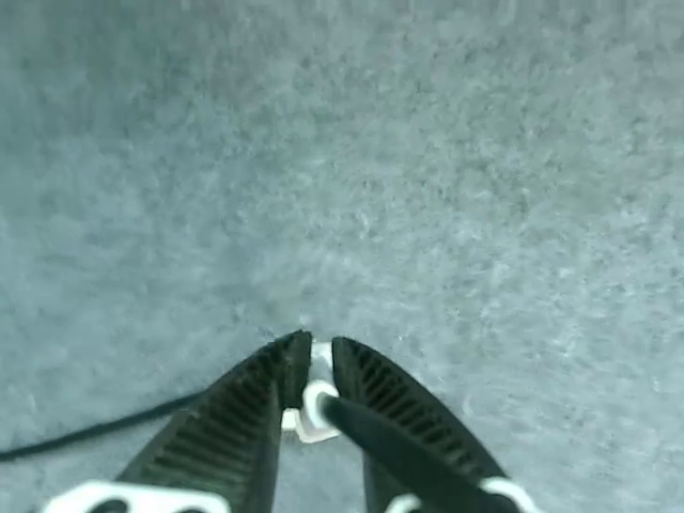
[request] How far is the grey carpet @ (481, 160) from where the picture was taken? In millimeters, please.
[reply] 190 millimeters
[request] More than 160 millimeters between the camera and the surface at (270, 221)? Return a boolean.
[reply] true
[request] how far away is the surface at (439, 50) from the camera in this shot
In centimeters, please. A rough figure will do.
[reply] 19 centimeters
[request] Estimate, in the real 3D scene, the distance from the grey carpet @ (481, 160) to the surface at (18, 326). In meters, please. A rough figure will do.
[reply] 0.22 meters
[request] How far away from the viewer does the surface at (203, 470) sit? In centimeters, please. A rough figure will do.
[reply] 8 centimeters
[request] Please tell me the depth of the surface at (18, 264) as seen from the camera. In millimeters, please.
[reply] 217 millimeters
